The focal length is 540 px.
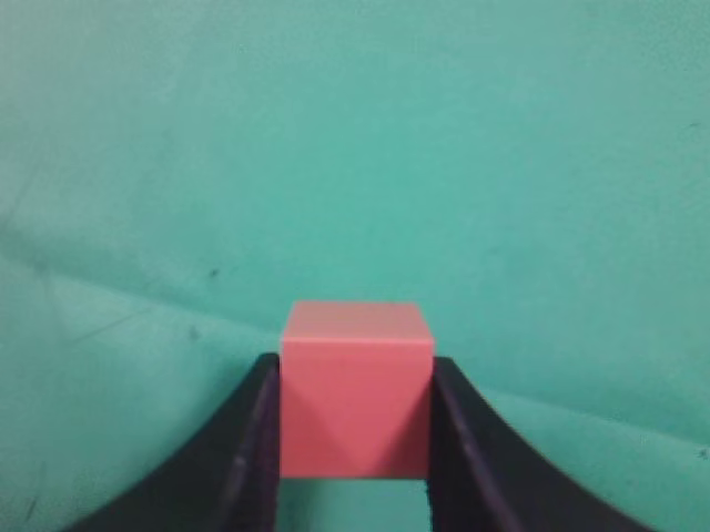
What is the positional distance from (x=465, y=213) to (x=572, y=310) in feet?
0.178

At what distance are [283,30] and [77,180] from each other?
9.4 centimetres

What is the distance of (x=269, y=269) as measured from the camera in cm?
20.1

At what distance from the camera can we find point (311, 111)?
204mm

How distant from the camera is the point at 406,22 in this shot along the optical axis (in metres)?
0.207

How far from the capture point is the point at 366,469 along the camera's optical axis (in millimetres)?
106

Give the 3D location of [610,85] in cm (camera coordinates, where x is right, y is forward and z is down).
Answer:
(9.7, 21.0, -6.1)

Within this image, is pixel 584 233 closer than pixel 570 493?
No

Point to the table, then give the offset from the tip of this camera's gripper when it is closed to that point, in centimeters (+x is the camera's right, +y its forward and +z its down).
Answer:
(332, 133), offset (-0.8, 8.3, -6.8)

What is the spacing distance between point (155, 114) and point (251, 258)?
6.4cm

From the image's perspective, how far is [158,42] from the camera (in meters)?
0.203

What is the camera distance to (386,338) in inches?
4.11

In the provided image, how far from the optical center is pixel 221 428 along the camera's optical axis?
8.6 cm

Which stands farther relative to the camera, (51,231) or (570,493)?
(51,231)

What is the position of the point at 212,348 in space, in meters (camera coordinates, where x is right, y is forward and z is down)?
(-0.053, 0.198, 0.037)

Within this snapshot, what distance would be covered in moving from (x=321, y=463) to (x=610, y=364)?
0.142 meters

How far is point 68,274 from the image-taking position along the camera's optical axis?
19.8 centimetres

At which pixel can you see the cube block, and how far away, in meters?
[356, 382], 0.103 meters
